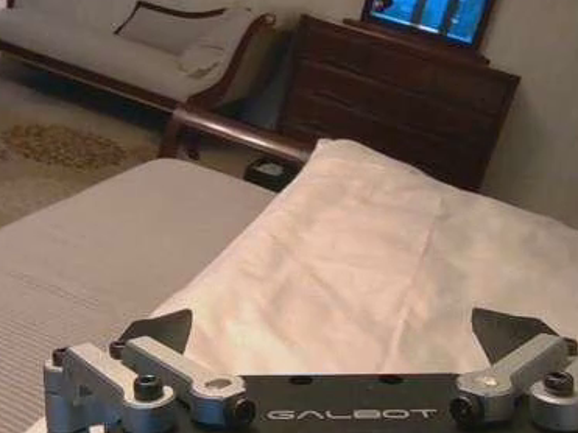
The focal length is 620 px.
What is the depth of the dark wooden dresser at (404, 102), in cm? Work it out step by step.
True span ≈ 110.1 cm
Edges: (294, 70), (499, 130)
Span in pixels = √((499 - 294)² + (130 - 70)²) = 214 px
Distance = focal length · true span / span in pixels = 620 · 110.1 / 214 = 319.0 cm
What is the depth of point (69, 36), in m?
3.381
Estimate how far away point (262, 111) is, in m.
3.680
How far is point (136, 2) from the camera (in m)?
3.927
